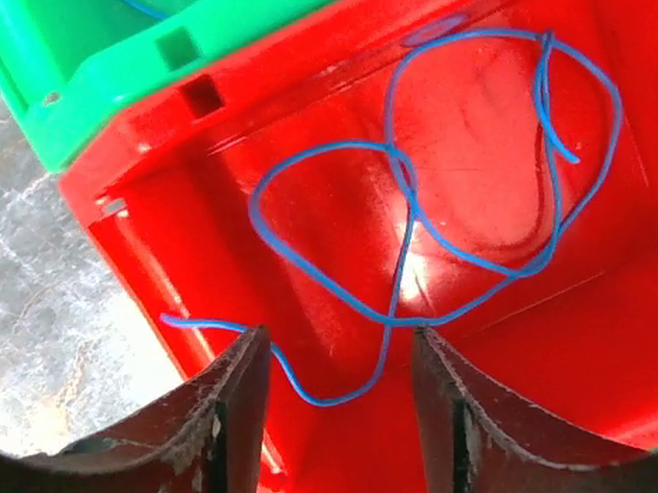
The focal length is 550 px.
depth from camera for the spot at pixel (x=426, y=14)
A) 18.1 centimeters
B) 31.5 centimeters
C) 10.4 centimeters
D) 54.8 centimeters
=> C
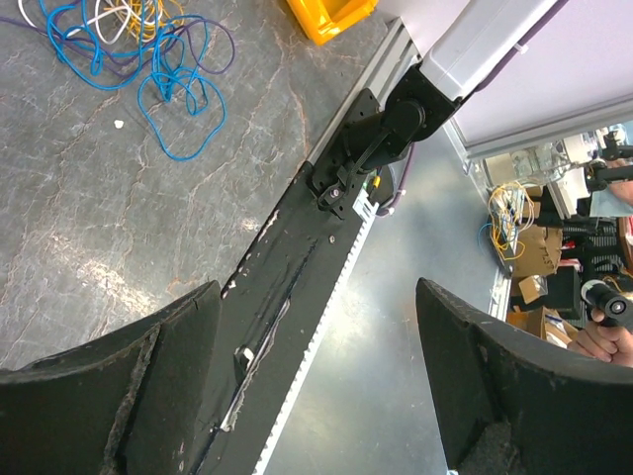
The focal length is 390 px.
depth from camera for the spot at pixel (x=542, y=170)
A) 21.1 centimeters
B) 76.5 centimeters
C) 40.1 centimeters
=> B
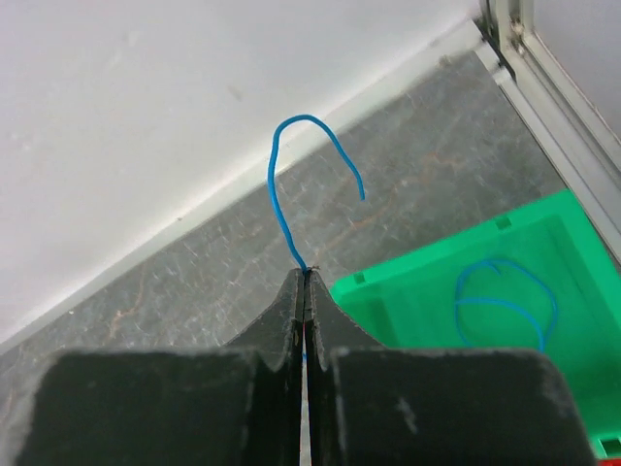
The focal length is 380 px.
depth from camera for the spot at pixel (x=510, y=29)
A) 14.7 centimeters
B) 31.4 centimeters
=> B
